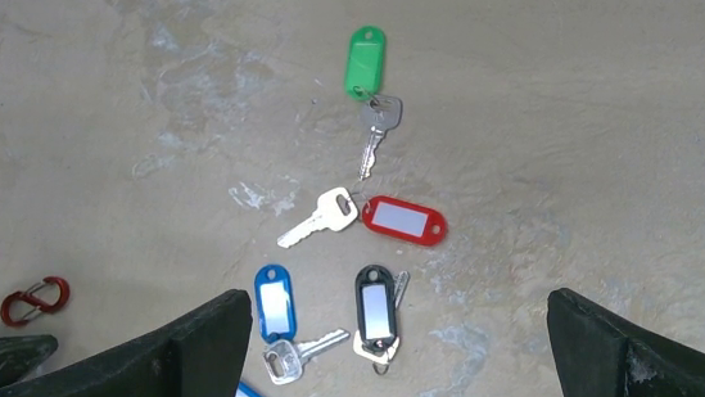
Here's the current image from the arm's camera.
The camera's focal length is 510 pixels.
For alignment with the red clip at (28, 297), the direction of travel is left.
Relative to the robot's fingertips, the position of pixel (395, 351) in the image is lower.
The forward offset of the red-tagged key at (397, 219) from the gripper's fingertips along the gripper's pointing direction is 111mm.
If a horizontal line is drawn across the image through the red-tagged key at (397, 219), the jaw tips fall below it.
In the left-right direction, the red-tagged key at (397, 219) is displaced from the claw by 1mm to the left.
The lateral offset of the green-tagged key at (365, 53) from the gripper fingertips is 21mm to the left.
